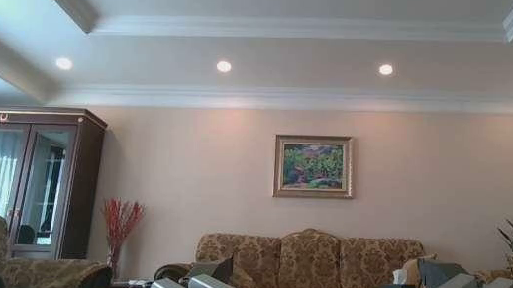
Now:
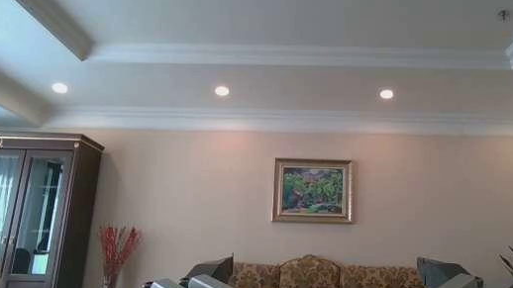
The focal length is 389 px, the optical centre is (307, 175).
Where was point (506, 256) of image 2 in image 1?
[504, 230]
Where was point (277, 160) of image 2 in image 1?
[278, 137]
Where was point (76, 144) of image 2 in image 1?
[80, 118]
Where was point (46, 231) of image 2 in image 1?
[50, 203]
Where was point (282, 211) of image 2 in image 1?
[283, 186]
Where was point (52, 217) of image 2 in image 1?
[57, 190]
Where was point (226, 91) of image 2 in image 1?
[228, 67]
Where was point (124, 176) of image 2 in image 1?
[127, 152]
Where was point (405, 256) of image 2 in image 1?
[404, 230]
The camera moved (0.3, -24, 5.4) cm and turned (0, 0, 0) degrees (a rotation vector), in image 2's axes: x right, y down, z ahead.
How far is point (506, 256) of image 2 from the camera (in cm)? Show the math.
Same point in image 1: (504, 230)
Lens distortion: small
With the camera's turn undone = (504, 230) rotated by (0, 0, 0) degrees = (504, 230)
Shift in y = 230 - 256 = -26 px
Pixels from centre = 230 - 175 = 55 px
Depth = (focal length * move down - pixels from centre * move ahead) / shift = (389 * (-24) - 55 * 5.4) / (-26) = (-9336 - 297) / (-26) = -9633 / (-26) = 370.5 cm
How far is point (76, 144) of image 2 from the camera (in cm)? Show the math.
Same point in image 1: (80, 118)
Lens distortion: small
With the camera's turn undone = (80, 118) rotated by (0, 0, 0) degrees = (80, 118)
Shift in y = 118 - 144 = -26 px
Pixels from centre = 118 - 175 = -57 px
Depth = (focal length * move down - pixels from centre * move ahead) / shift = (389 * (-24) - (-57) * 5.4) / (-26) = (-9336 - (-307.8)) / (-26) = -9028.2 / (-26) = 347.2 cm
